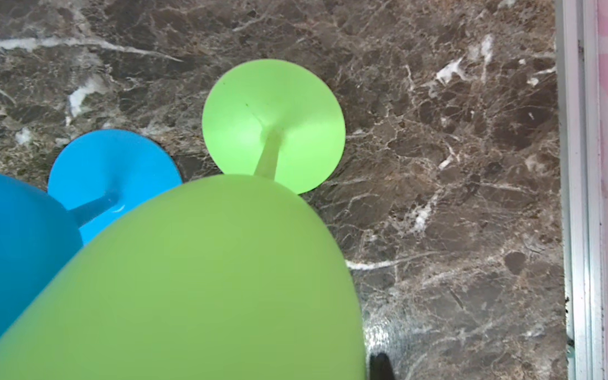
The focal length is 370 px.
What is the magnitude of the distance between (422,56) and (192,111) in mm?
144

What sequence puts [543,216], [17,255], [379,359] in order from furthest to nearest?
[543,216] > [17,255] > [379,359]

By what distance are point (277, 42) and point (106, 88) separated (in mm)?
100

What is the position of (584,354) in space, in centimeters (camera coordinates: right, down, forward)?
(23.6, 13.0, 28.7)

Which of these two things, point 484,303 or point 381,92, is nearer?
point 381,92

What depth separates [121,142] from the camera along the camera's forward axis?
236 mm

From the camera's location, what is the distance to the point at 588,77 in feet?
0.88

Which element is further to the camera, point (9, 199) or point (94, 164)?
point (94, 164)

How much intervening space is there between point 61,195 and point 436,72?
0.771 feet

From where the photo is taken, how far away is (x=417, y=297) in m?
0.26

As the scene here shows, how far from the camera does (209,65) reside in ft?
0.74

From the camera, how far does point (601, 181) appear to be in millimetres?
283

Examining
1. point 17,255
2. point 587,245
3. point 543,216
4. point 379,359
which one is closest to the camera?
point 379,359

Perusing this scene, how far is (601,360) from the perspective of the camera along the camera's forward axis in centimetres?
32.3

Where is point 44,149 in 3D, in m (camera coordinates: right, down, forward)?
(-0.146, -0.023, 0.240)

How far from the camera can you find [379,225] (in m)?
0.25

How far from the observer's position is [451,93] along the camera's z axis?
0.742 ft

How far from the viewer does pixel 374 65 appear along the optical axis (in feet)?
0.73

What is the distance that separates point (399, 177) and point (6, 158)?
0.23 meters

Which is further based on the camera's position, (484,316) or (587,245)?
(587,245)

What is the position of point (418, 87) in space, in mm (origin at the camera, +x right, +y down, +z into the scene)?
(74, -61, 226)

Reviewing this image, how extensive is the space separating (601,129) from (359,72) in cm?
22.6

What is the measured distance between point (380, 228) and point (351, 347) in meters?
0.17
